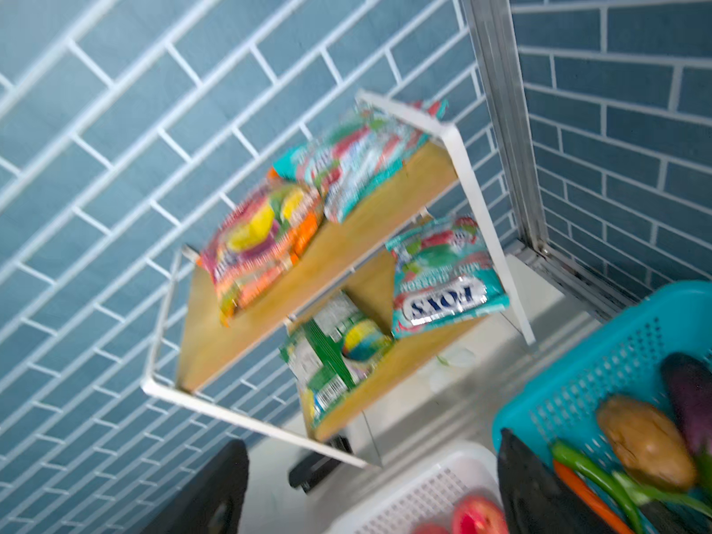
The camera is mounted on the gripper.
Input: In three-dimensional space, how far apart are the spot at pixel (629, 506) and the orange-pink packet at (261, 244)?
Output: Around 17.2 inches, point to point.
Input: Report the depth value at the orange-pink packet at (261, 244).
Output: About 10.6 inches from the camera.
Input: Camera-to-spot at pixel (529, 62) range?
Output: Depth: 14.2 inches.
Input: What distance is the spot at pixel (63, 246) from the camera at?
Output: About 14.2 inches.
